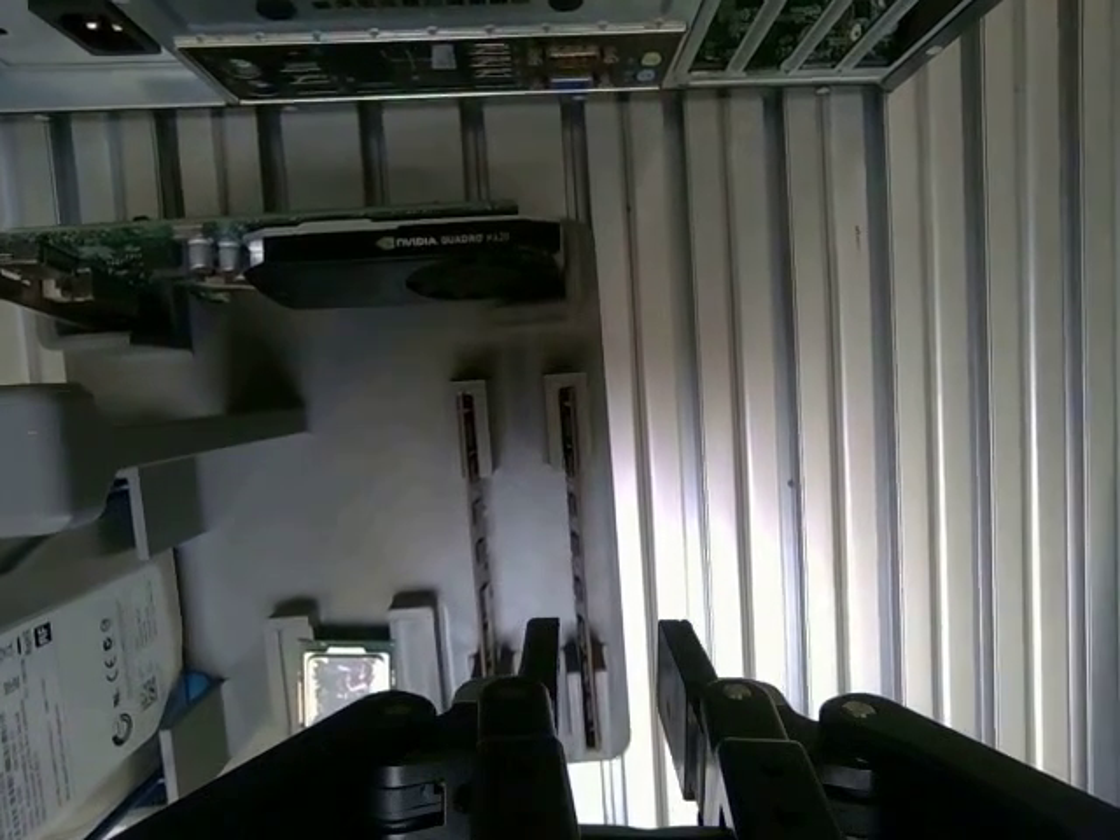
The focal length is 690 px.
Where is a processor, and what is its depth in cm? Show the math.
Location: (345, 679)
Edge pixels: (303, 683), (392, 683)
Apparent size = 392 - 303 = 89 px
Actual size ~ 3.4 cm
Distance from the camera = focal length * actual size / apparent size = 690 * 3.4 / 89 = 26.4 cm
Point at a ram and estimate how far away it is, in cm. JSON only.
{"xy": [576, 580], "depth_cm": 27.5}
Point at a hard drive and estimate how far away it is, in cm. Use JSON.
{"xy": [70, 672], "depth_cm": 20.7}
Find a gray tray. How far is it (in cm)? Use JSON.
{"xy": [352, 508], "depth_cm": 27.0}
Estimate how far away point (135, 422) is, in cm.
26.4
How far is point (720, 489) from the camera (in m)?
0.278
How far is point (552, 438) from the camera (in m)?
0.264
